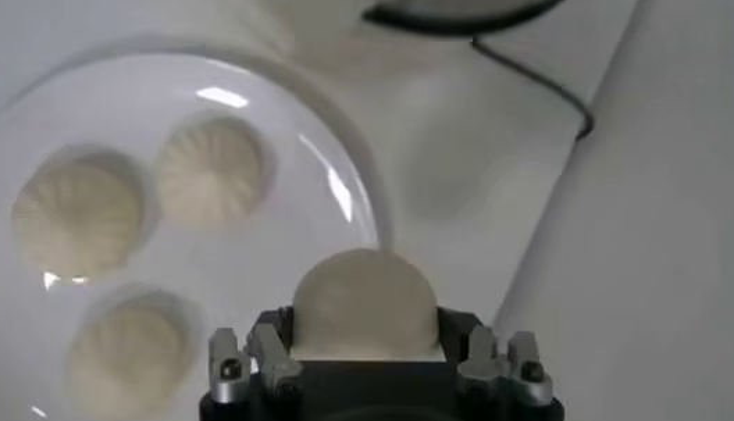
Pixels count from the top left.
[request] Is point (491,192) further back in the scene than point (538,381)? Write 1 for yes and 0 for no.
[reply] 1
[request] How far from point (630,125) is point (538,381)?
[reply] 42.0 centimetres
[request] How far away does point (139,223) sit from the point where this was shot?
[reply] 34.1 centimetres
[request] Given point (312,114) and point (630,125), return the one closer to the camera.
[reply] Point (312,114)
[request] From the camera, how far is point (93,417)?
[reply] 32.4 centimetres
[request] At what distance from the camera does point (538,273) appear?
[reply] 45.3 centimetres
